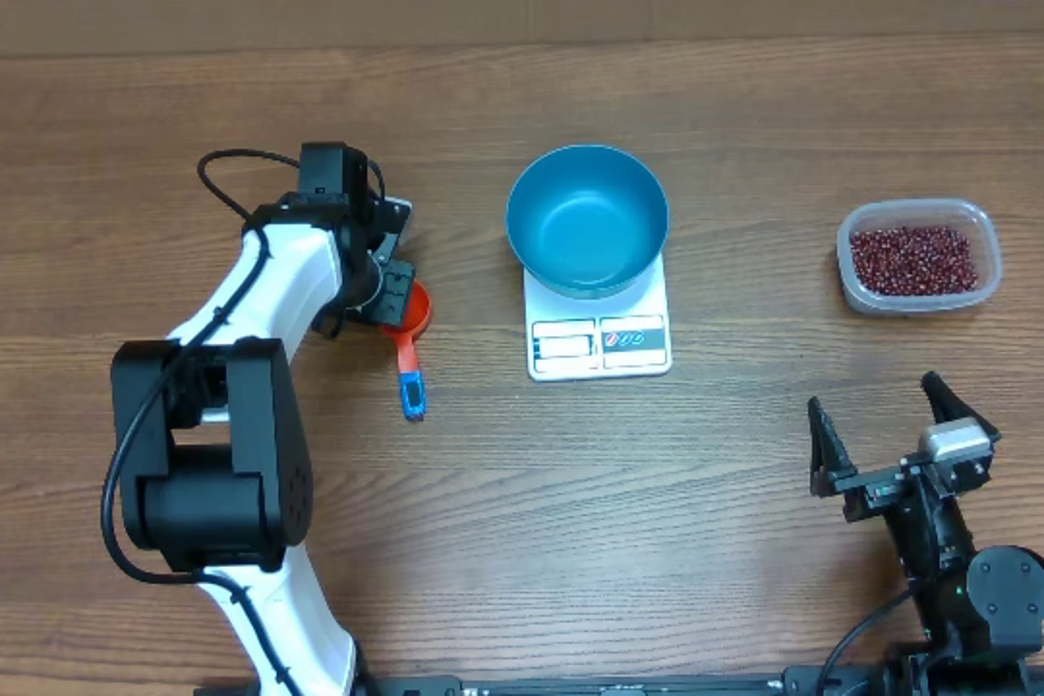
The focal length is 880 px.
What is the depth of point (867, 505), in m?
0.679
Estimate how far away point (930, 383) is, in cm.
74.3
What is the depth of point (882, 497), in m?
0.680
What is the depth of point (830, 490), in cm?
69.1
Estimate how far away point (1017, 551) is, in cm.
59.5
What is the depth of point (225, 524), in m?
0.498
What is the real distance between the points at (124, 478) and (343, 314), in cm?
37.8
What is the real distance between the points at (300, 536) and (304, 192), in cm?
33.4
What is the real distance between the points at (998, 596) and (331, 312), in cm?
61.6
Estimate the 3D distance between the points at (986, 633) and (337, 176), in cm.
60.3
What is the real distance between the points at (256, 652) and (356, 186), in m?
0.392
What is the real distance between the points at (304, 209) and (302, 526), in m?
0.268
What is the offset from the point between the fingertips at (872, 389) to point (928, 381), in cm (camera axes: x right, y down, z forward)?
4.8, -0.7, 0.1
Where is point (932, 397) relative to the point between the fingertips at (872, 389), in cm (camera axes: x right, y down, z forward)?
5.1, 0.7, 0.0
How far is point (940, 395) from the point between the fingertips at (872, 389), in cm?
5.3
